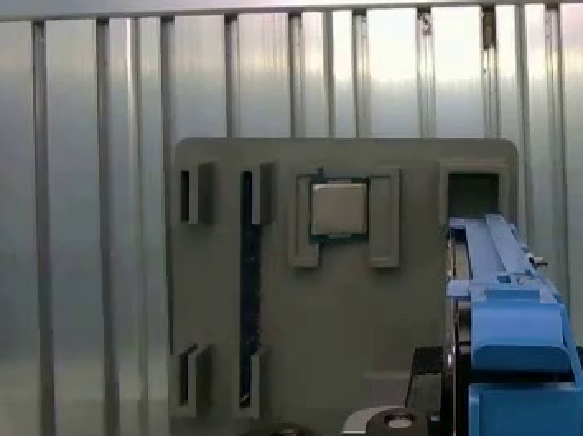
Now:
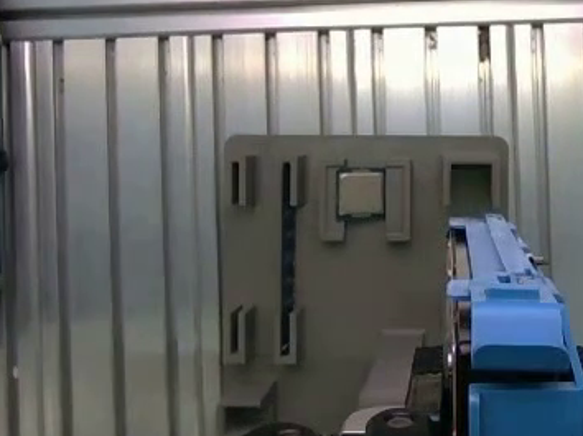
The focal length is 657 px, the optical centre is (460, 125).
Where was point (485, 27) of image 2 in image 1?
[489, 7]
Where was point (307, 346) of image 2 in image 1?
[272, 396]
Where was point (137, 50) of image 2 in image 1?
[71, 35]
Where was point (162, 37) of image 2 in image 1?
[100, 19]
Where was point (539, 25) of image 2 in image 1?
[555, 5]
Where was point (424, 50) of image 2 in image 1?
[416, 35]
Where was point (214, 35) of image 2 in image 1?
[164, 17]
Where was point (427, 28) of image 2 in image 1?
[420, 9]
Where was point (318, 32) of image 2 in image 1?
[289, 13]
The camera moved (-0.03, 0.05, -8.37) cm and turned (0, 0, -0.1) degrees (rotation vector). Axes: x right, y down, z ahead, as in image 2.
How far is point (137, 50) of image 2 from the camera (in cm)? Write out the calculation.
Match in image 1: (71, 35)
Lens distortion: small
Without the rotation = (71, 35) rotated by (0, 0, 0.1) degrees = (71, 34)
Disparity in x = 71 - 137 = -66 px
Pixels from centre = 71 - 460 = -389 px
Depth = (focal length × move right - pixels from centre × move ahead) / disparity = (657 × (-0.03) - (-389) × (-8.37)) / (-66) = (-19.71 - 3255.93) / (-66) = -3275.64 / (-66) = 49.6 cm
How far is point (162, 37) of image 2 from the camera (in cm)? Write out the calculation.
Match in image 1: (100, 19)
Lens distortion: small
Without the rotation = (100, 19) rotated by (0, 0, 0.1) degrees = (100, 18)
Disparity in x = 100 - 162 = -62 px
Pixels from centre = 100 - 460 = -360 px
Depth = (focal length × move right - pixels from centre × move ahead) / disparity = (657 × (-0.03) - (-360) × (-8.37)) / (-62) = (-19.71 - 3013.2) / (-62) = -3032.91 / (-62) = 48.9 cm
